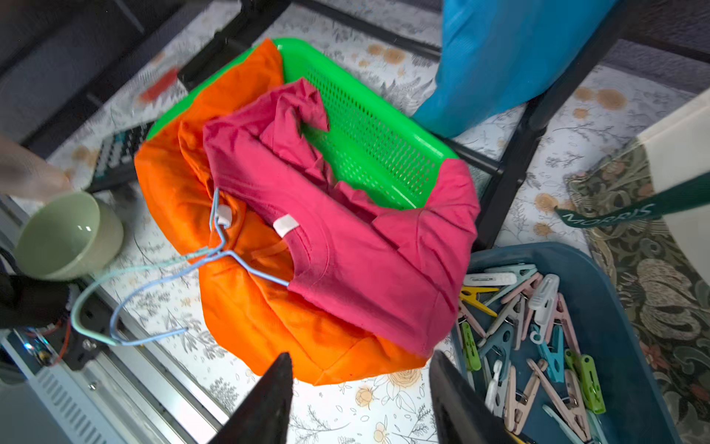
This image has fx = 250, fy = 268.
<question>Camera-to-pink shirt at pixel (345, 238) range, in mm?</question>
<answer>261mm.</answer>
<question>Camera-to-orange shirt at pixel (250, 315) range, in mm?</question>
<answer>221mm.</answer>
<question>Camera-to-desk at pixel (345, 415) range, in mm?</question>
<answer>287mm.</answer>
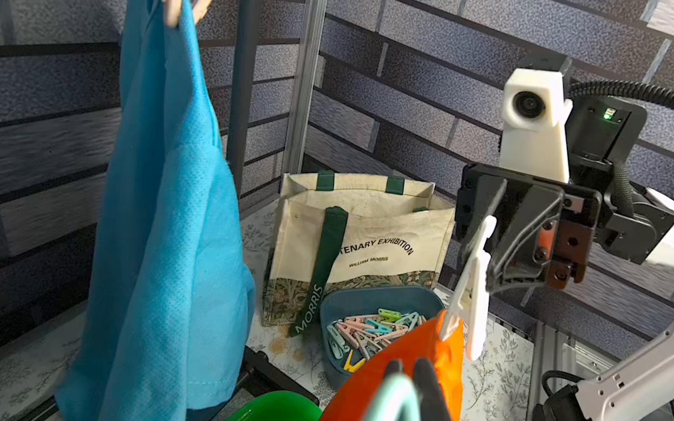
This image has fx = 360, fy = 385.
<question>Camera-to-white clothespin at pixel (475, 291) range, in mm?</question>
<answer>190mm.</answer>
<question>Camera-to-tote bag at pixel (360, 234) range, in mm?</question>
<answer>613mm.</answer>
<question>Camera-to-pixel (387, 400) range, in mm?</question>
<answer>77mm.</answer>
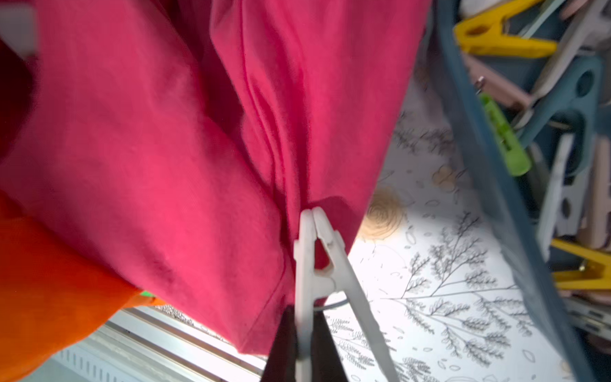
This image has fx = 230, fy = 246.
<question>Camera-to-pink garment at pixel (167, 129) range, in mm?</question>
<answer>113mm.</answer>
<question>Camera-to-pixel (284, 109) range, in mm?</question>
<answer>97mm.</answer>
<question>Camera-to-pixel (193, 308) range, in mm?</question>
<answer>129mm.</answer>
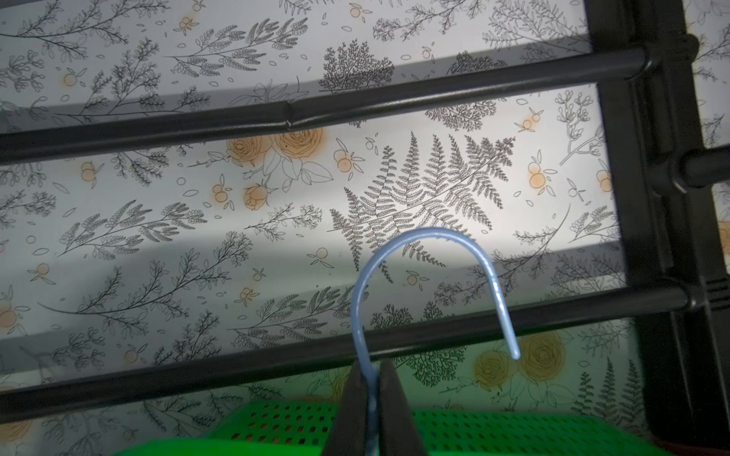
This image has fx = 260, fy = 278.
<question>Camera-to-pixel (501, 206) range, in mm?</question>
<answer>205mm.</answer>
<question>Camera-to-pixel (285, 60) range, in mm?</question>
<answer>202mm.</answer>
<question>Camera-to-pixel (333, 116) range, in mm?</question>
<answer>178mm.</answer>
